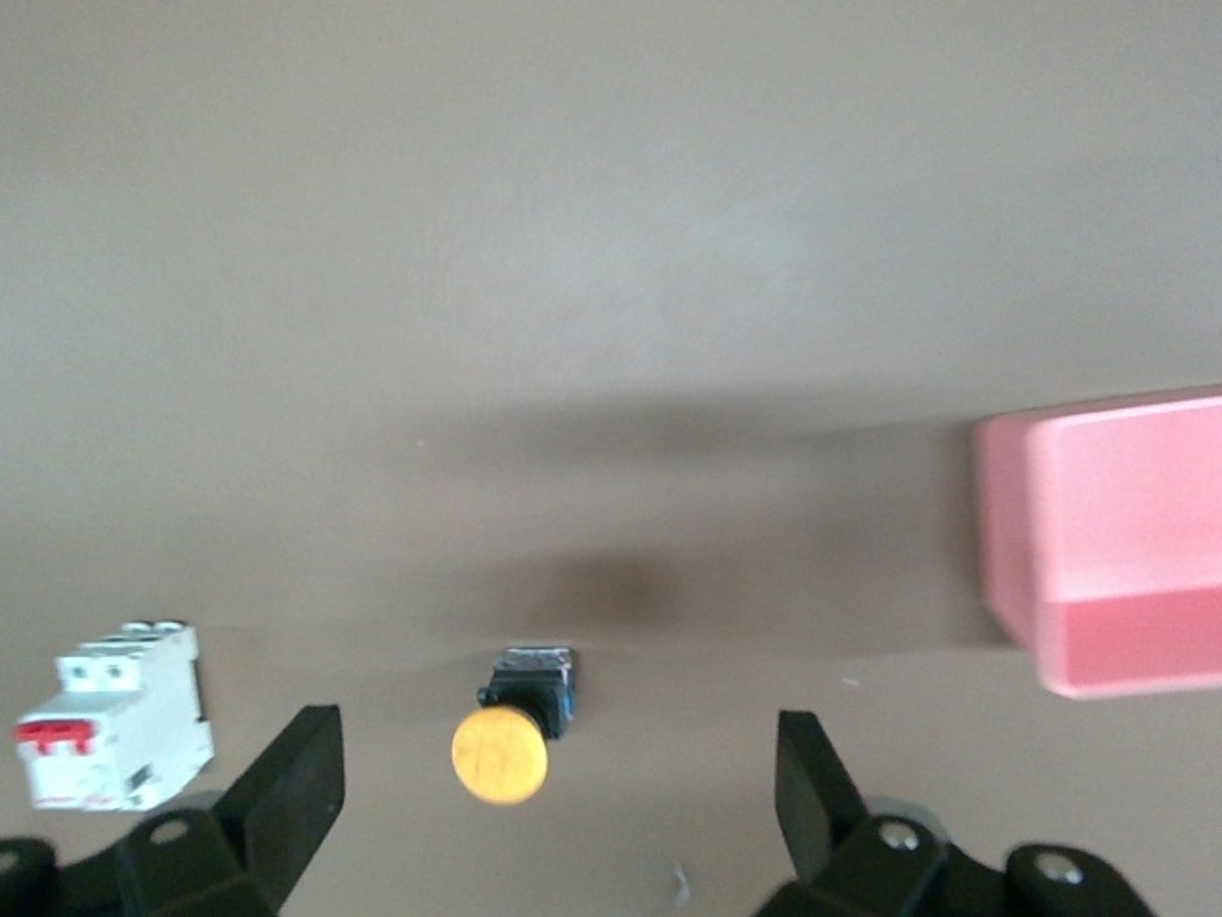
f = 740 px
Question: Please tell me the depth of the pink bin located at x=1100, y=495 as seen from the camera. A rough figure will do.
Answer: 13 inches.

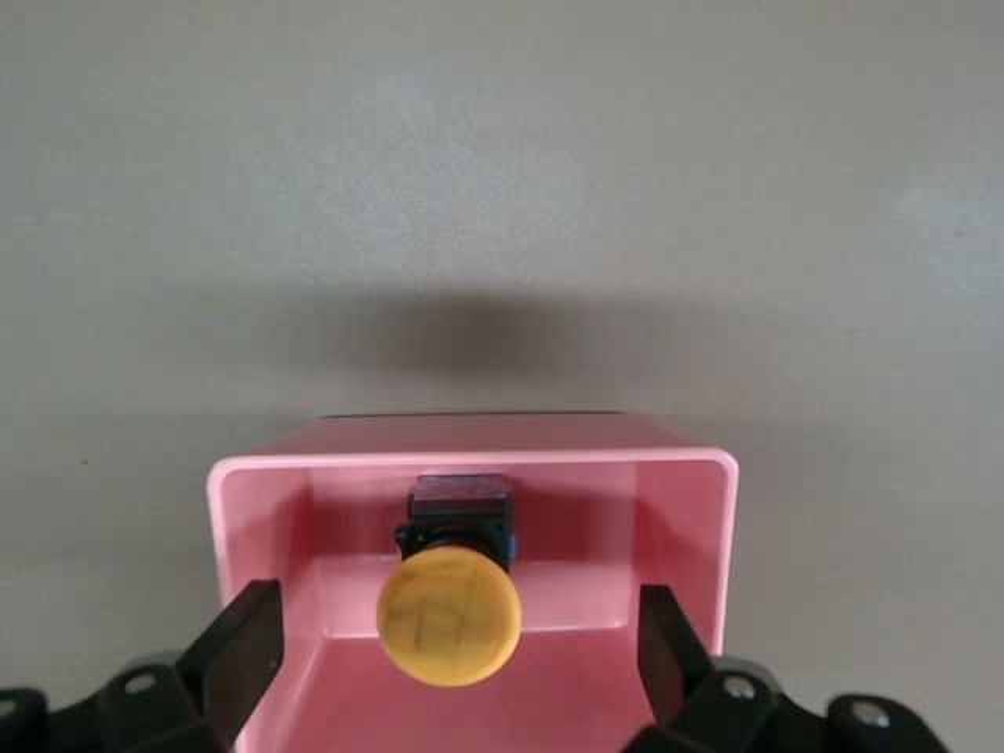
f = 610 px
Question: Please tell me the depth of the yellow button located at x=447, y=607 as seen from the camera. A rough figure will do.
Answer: 6 inches.

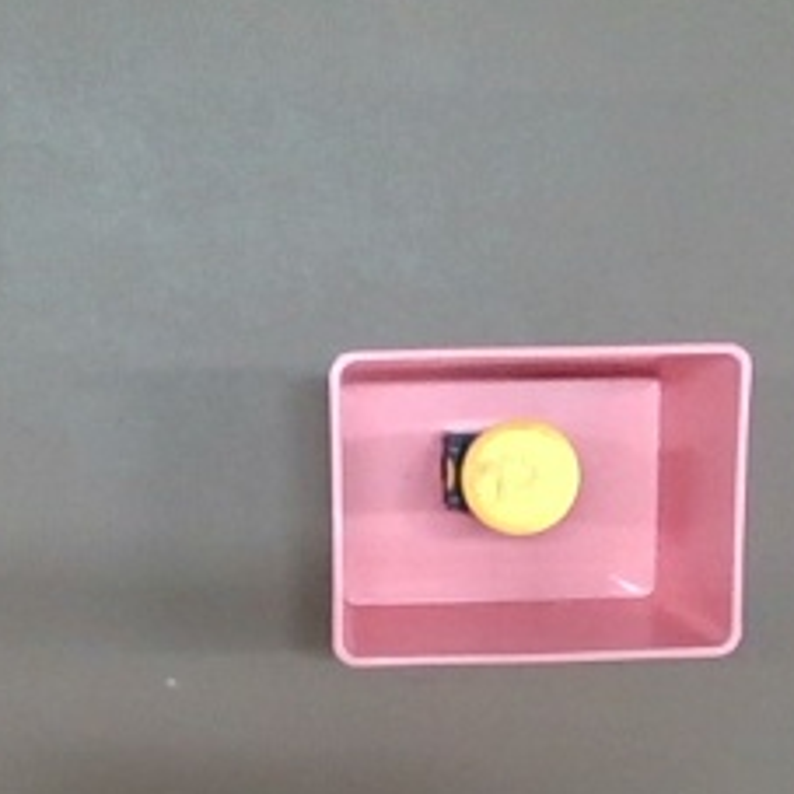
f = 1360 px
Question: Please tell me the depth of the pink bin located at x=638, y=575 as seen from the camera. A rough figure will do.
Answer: 21 inches.

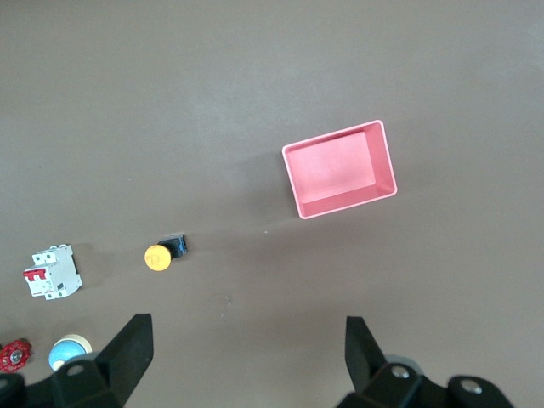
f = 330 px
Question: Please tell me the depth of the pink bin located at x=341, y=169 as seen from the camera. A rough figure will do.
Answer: 21 inches.

